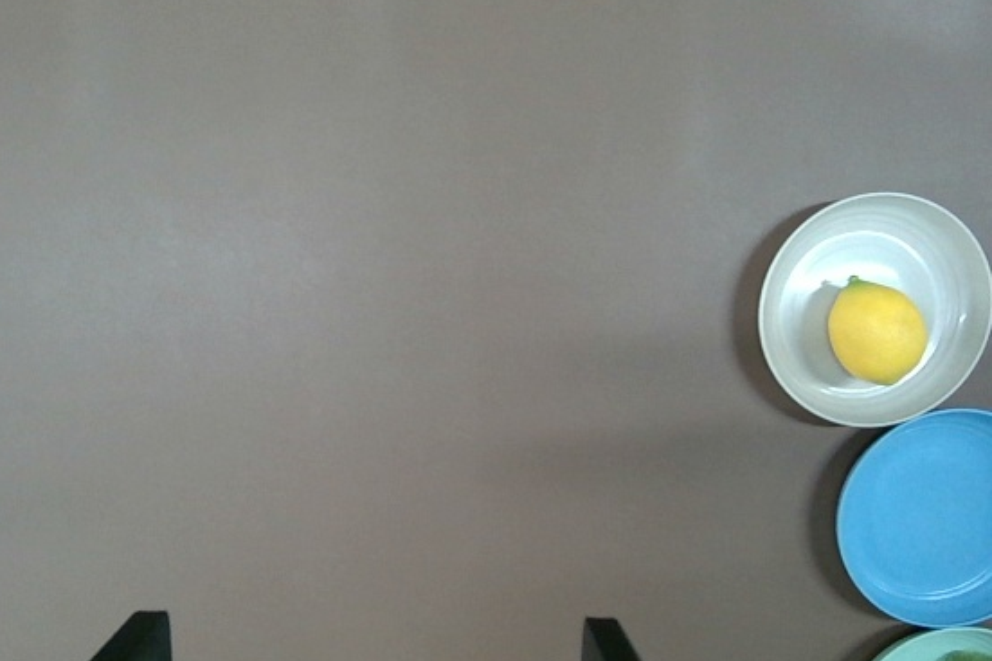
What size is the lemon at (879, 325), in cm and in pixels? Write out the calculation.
Real span ≈ 7.3 cm
Edges: (862, 377), (892, 288)
Span in pixels = √((892 - 862)² + (377 - 288)²) = 94 px
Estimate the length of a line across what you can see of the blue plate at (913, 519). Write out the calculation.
Real span ≈ 18.7 cm
Edges: (914, 420), (914, 624)
Span in pixels = 624 - 420 = 204 px
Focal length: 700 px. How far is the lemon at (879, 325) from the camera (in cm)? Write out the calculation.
Depth = focal length × real span / span in pixels = 700 × 7.3 / 94 = 54.4 cm
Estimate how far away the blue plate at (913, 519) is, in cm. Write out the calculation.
Depth = focal length × real span / span in pixels = 700 × 18.7 / 204 = 64.2 cm
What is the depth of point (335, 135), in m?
0.60
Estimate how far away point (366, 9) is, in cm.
58.5
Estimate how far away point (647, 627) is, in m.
0.64
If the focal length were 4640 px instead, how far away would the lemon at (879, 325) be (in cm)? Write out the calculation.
Depth = focal length × real span / span in pixels = 4640 × 7.3 / 94 = 360.3 cm
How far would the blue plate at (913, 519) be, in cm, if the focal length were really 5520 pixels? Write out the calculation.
Depth = focal length × real span / span in pixels = 5520 × 18.7 / 204 = 506.0 cm
